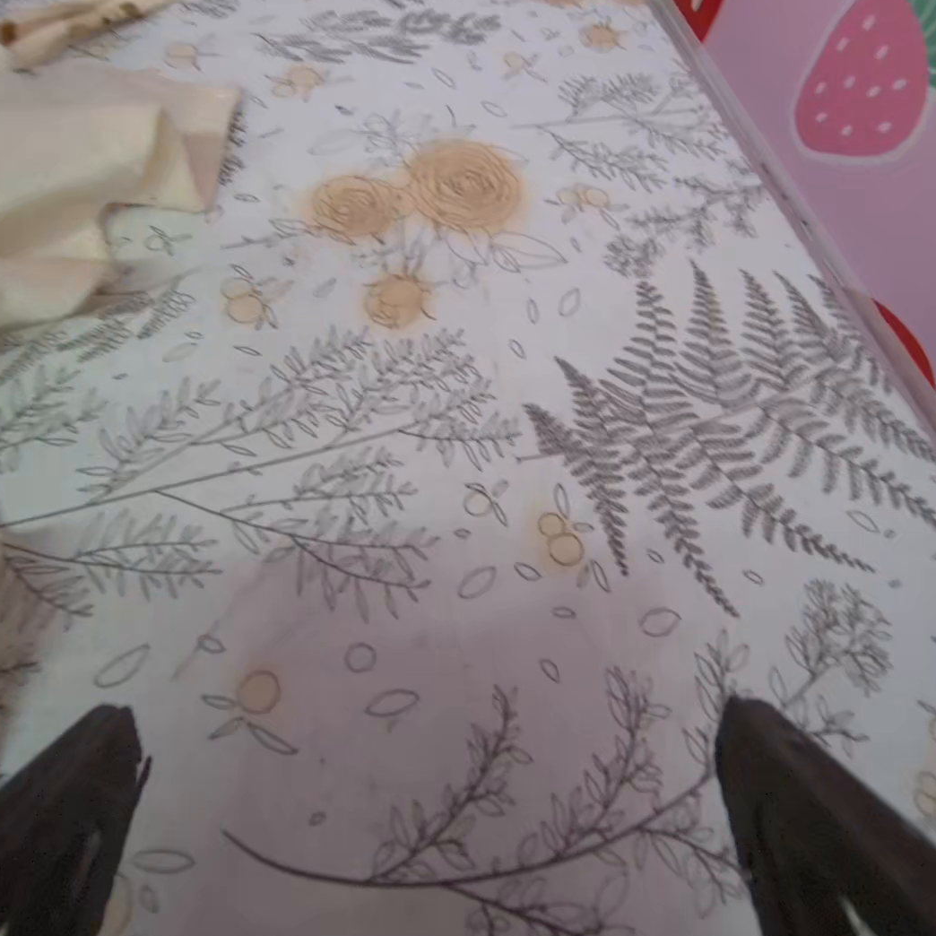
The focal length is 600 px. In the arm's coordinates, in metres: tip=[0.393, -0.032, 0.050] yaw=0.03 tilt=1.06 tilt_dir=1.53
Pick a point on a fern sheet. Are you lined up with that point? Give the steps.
Fern sheet: pixel (598, 431)
Spot straight below the gripper: (410, 769)
Gap right in the image ≈ 0.050 m
Gap up in the image ≈ 0.079 m
Image right, in the arm's axes = (cos(yaw), sin(yaw)) = (cos(0.03), sin(0.03)) = (1.000, 0.030)
Image up, in the arm's axes = (-sin(yaw), cos(yaw)) = (-0.030, 1.000)
Move = gap right × image right + gap up × image up = 0.050 × (1.000, 0.030) + 0.079 × (-0.030, 1.000) = (0.048, 0.081) m
New position = tip + move = (0.393, -0.032) + (0.048, 0.081) = (0.441, 0.049) m
Length of the move = √(0.048² + 0.081²) = 0.094 m
Lined up (within 0.02 m)? 0.094 ≥ 0.02, so no
